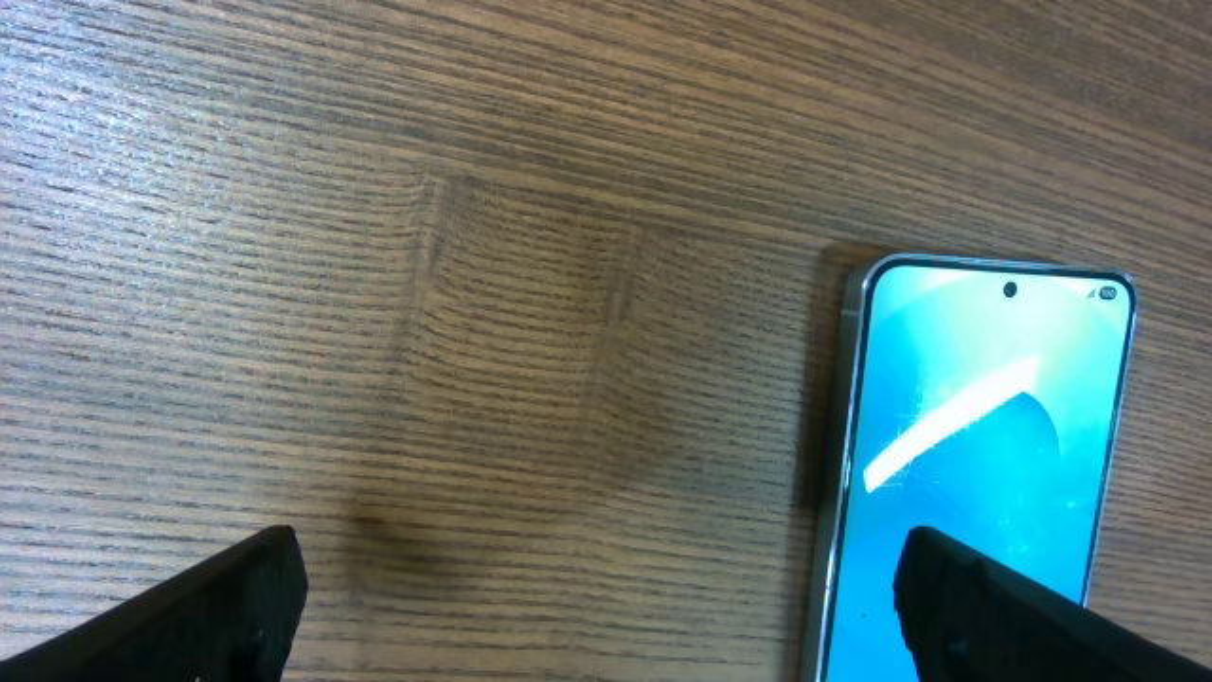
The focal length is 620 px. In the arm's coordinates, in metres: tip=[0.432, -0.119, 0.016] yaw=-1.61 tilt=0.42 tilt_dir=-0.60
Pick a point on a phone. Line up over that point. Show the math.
Phone: pixel (987, 341)
Going straight down, the gripper lands at: (570, 499)
Offset right in the picture: about 0.089 m
Offset up in the picture: about 0.032 m
Picture right, in the arm's axes = (cos(yaw), sin(yaw)) = (cos(-1.61), sin(-1.61)) = (-0.039, -0.999)
Picture up, in the arm's axes = (-sin(yaw), cos(yaw)) = (0.999, -0.039)
Move = offset right * picture right + offset up * picture up = 0.089 * (-0.039, -0.999) + 0.032 * (0.999, -0.039) = (0.028, -0.090) m
Target = tip + move = (0.432, -0.119) + (0.028, -0.090) = (0.460, -0.209) m
Length of the move = sqrt(0.028^2 + (-0.090)^2) = 0.094 m
Lined up already (within 0.02 m)? 0.094 >= 0.02, so no
